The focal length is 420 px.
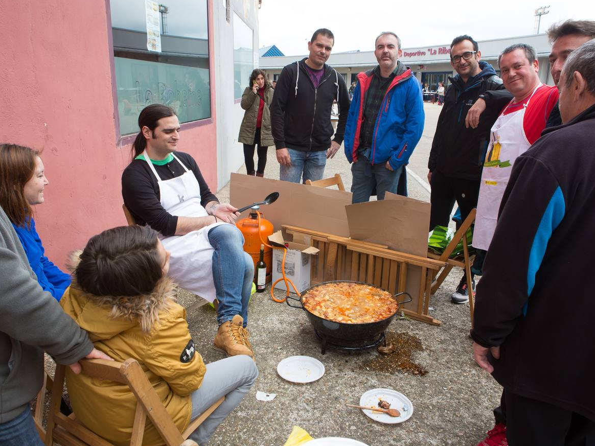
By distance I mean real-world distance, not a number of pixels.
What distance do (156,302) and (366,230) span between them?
2285 millimetres

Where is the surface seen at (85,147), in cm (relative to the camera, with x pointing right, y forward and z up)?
(-174, 351, 62)

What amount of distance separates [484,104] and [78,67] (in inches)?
127

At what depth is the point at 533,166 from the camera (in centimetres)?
134

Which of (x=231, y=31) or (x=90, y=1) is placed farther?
(x=231, y=31)

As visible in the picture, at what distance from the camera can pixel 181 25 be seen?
5600 mm

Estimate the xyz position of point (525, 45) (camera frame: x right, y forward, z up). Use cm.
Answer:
(161, 293, 125)

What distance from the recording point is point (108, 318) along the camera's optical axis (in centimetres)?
149

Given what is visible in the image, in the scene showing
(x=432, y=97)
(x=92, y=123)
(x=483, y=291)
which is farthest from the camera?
(x=432, y=97)

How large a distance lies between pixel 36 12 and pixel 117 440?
2.83 meters

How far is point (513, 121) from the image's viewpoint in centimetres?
277

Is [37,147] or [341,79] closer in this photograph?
[37,147]

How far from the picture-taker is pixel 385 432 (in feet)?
7.53

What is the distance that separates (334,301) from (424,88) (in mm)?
45836

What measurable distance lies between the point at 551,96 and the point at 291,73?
289 centimetres

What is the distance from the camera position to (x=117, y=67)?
404cm

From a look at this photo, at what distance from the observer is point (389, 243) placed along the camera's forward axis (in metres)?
3.45

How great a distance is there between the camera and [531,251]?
136 cm

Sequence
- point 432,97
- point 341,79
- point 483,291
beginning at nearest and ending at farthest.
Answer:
point 483,291
point 341,79
point 432,97

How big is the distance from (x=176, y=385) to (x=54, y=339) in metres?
0.49

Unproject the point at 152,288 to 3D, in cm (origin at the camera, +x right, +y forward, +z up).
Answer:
(-53, 155, -24)

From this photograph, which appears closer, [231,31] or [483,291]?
[483,291]

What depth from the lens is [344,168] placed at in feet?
35.4
